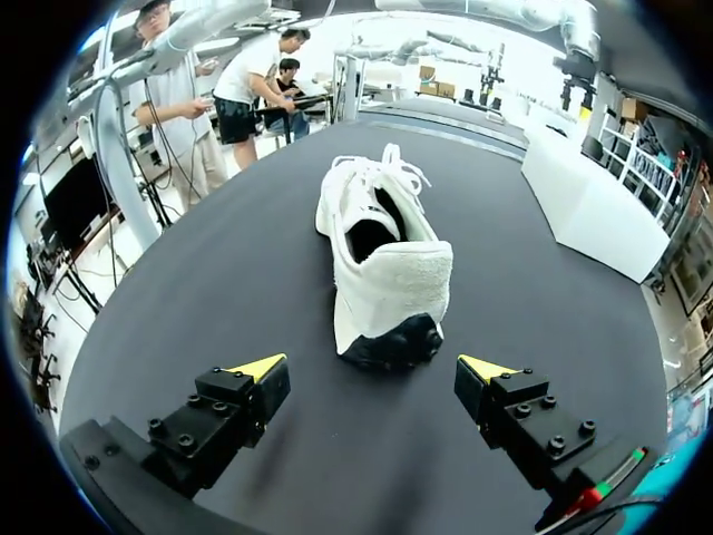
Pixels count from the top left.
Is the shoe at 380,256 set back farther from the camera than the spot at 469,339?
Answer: no
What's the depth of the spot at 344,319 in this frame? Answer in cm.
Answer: Around 18.6 cm.
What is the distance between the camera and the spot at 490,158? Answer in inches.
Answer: It's roughly 22.9 in from the lens.
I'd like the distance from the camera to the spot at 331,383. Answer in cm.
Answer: Its depth is about 17.3 cm.
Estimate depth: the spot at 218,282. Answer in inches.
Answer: 9.2 in.
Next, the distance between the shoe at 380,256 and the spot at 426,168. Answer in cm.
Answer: Looks like 42.5 cm.
